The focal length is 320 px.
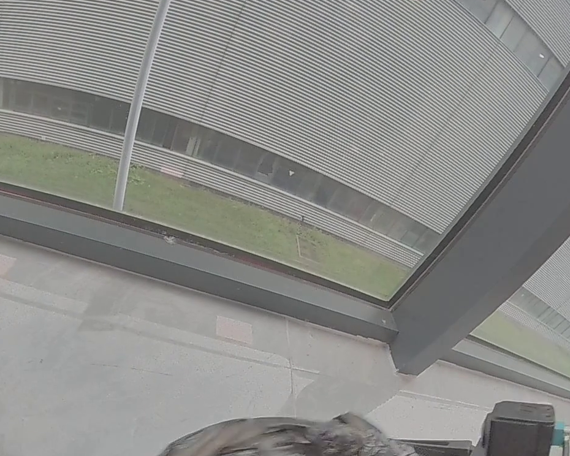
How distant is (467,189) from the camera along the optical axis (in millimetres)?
604

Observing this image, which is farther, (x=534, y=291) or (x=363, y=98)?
(x=534, y=291)

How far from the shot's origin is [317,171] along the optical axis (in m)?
0.564

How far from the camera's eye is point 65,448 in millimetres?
247

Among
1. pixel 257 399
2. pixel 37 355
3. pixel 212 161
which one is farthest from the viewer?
pixel 212 161

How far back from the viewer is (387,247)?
0.657m

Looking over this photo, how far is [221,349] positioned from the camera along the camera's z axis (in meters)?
0.473

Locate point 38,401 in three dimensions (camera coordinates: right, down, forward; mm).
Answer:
(-295, 190, 274)

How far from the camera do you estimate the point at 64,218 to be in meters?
0.497

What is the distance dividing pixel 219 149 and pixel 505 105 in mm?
507

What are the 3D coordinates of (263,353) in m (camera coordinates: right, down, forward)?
(-0.034, 0.208, 0.505)

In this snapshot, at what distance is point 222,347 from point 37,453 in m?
0.309

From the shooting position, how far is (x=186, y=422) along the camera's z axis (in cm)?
34.5

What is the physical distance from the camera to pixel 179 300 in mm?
520

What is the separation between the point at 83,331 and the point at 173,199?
10.84 inches

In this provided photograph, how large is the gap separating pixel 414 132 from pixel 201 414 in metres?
0.557

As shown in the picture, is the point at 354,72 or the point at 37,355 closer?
the point at 37,355

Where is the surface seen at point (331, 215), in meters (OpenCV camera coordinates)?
(0.087, -0.024, 0.609)

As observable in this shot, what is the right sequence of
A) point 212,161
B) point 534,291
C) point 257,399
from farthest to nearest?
point 534,291
point 212,161
point 257,399

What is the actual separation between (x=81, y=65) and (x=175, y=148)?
7.92 inches

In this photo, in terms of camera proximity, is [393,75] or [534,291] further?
[534,291]

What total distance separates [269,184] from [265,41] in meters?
0.229

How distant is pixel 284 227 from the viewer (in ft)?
2.005
